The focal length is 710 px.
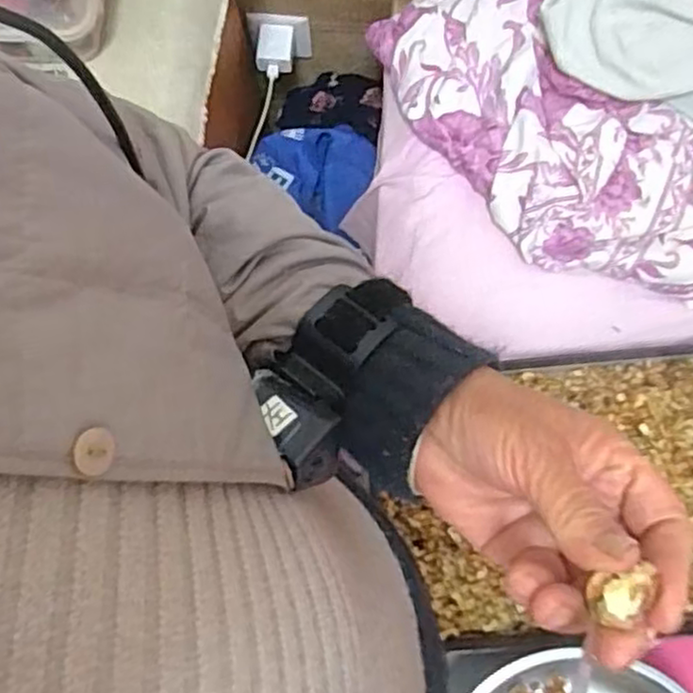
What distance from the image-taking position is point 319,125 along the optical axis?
1.04 meters

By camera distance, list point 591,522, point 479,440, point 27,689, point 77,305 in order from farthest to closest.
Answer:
point 479,440 → point 591,522 → point 77,305 → point 27,689

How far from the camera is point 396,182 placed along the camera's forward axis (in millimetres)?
783

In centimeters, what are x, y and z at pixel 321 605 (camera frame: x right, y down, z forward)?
(-0.9, 9.5, 26.6)

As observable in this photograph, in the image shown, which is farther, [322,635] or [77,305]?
[322,635]

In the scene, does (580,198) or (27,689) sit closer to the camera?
(27,689)

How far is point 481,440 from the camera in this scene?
0.28m

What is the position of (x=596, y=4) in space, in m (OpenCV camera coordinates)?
(0.234, -0.320, 0.644)

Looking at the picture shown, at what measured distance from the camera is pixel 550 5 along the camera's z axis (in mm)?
661

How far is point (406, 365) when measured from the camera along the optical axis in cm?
30.3

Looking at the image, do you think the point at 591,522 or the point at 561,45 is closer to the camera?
the point at 591,522

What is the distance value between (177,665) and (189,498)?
4.6 cm

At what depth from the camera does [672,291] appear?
707 mm

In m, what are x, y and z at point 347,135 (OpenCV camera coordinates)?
(0.002, -0.307, 1.019)

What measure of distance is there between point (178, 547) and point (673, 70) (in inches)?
24.84

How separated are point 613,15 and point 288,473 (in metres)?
0.57

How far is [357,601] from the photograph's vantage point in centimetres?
30.5

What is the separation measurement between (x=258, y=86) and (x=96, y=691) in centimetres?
90.1

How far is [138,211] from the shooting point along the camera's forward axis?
0.738ft

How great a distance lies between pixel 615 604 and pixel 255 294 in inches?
7.70

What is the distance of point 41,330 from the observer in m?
0.18

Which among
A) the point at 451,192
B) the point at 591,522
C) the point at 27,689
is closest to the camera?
the point at 27,689

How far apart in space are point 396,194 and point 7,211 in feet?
2.05
